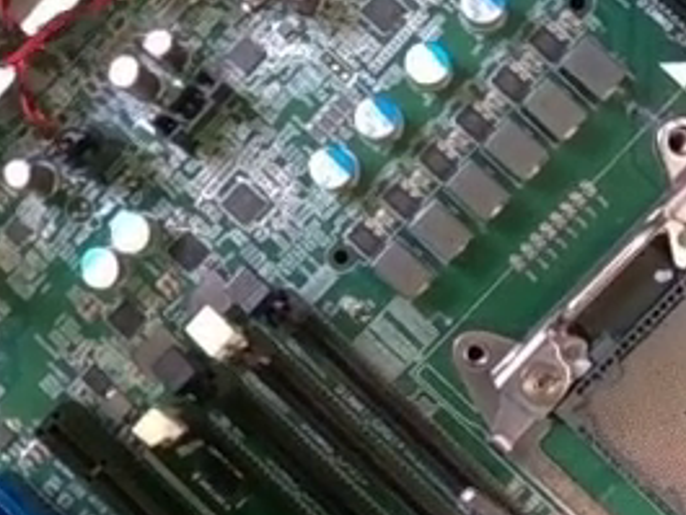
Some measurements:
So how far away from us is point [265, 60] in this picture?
About 20.6 cm.
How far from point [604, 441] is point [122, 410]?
About 9.6 cm.
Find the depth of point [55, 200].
About 21.1 cm.
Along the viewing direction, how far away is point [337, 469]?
About 20.3 cm.
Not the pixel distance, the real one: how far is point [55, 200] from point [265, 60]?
About 5.2 cm.
